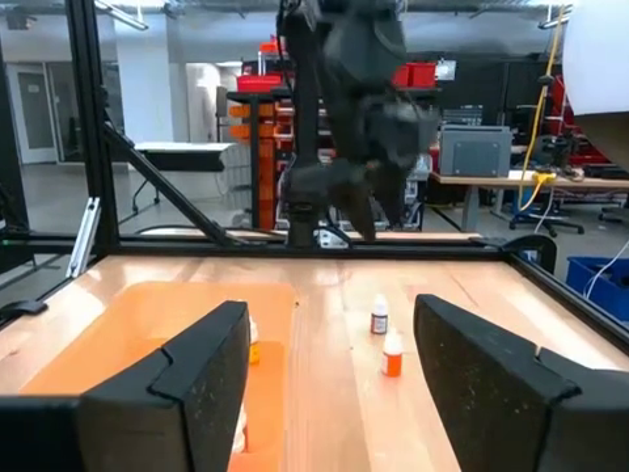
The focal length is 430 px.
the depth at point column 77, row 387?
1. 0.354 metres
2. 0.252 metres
1. 0.354 metres
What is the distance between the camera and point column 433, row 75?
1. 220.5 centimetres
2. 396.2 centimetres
1. 220.5 centimetres
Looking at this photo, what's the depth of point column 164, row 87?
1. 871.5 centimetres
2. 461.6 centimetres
2. 461.6 centimetres
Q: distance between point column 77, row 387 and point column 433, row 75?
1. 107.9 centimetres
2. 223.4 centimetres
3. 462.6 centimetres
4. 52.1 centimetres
2. 223.4 centimetres
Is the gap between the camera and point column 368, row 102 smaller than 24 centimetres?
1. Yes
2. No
2. No
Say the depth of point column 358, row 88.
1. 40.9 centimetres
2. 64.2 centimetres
1. 40.9 centimetres
